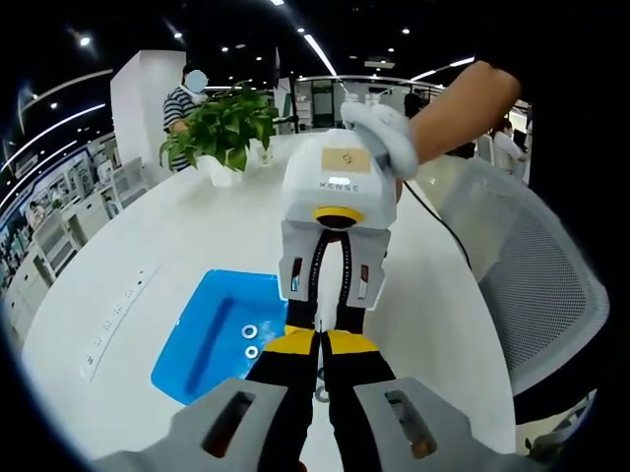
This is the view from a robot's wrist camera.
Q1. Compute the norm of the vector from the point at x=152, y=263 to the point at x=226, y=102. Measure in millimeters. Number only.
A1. 510

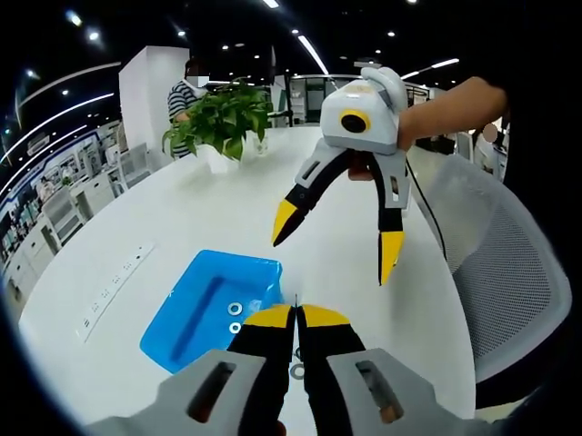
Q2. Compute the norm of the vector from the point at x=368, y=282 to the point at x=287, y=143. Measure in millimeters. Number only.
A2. 927

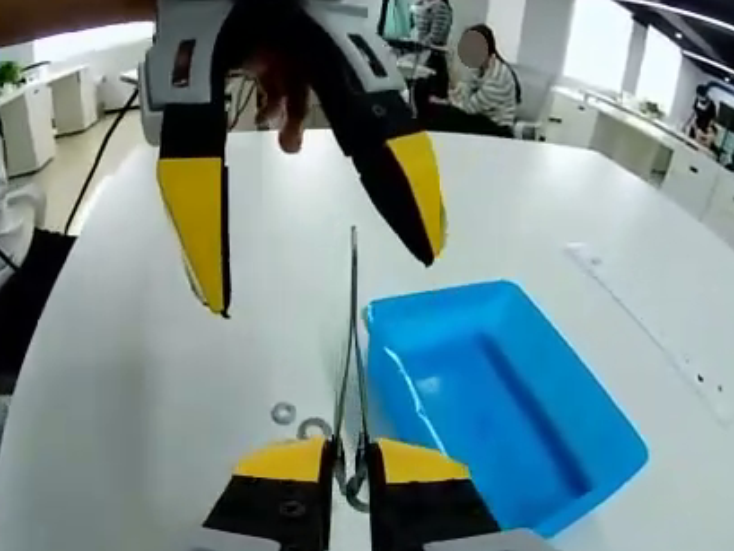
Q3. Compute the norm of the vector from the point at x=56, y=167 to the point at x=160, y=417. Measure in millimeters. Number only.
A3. 3234

